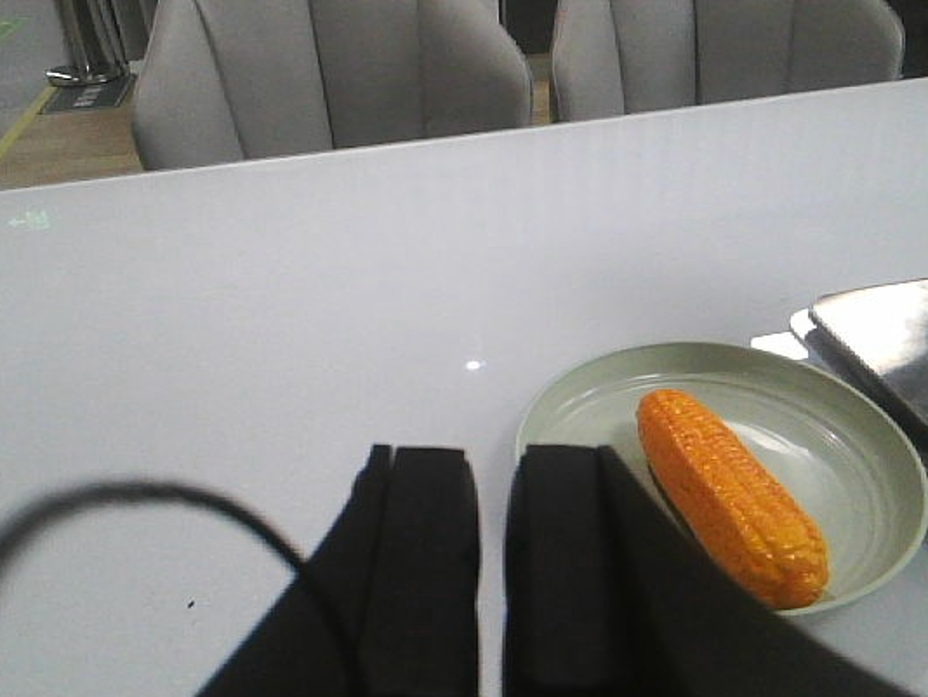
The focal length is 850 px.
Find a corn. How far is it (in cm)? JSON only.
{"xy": [741, 513], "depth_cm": 37.5}
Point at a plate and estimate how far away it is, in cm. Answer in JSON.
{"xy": [826, 440], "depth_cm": 45.9}
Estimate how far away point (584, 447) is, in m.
0.115
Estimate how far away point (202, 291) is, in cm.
66.1
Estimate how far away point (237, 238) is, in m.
0.734
